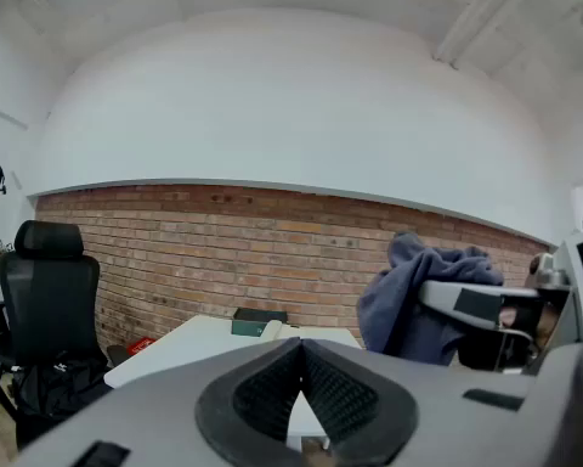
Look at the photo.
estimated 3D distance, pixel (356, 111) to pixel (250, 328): 46.7 in
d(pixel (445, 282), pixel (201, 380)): 7.3 in
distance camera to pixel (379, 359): 2.9 in
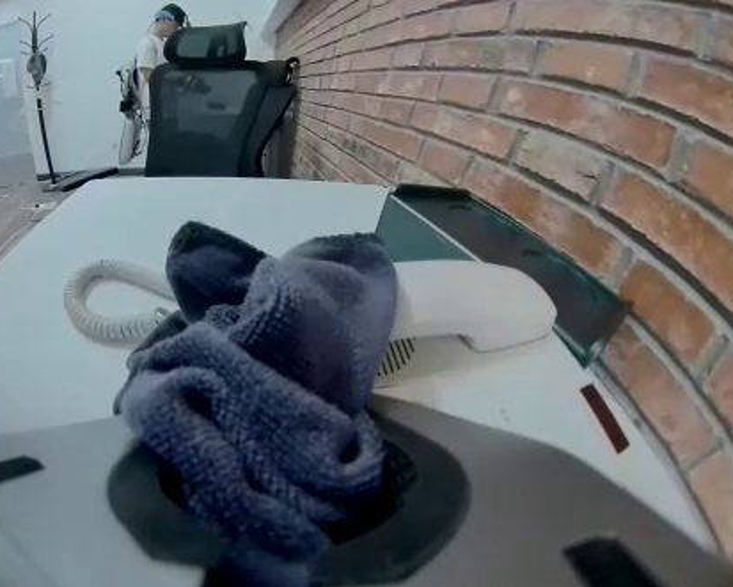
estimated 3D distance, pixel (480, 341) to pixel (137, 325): 8.0 in
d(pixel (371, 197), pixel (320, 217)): 6.2 in
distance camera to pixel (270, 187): 16.7 in
